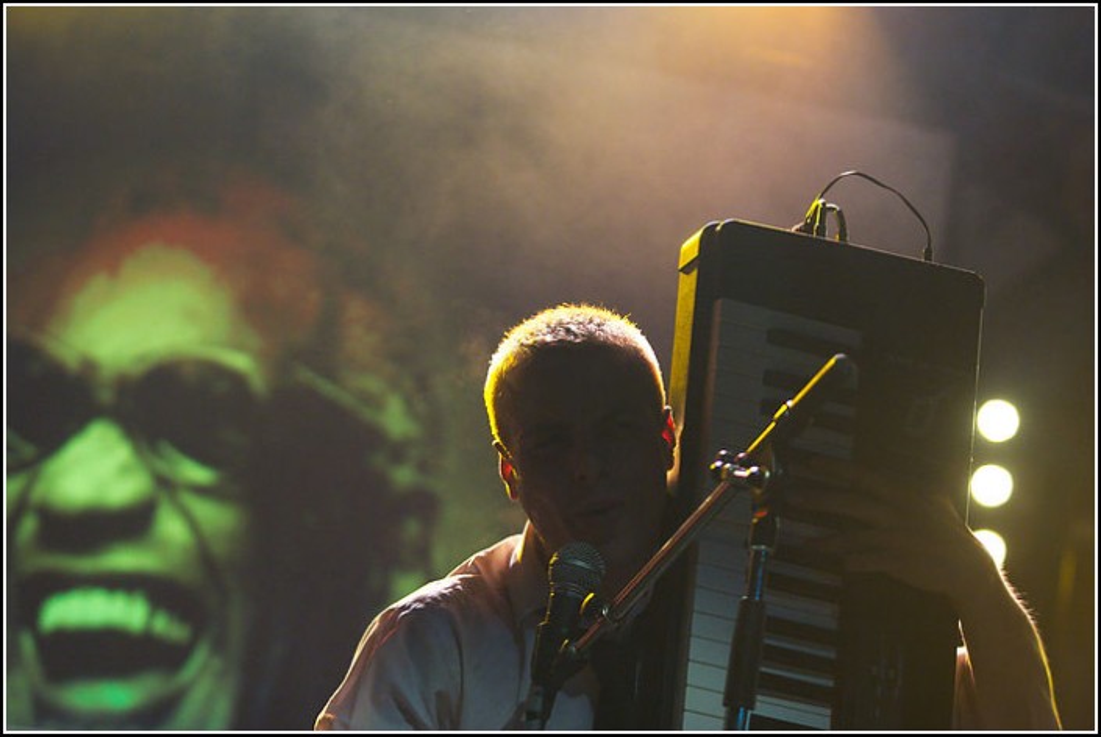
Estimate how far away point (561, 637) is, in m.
4.995
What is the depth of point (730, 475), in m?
4.885
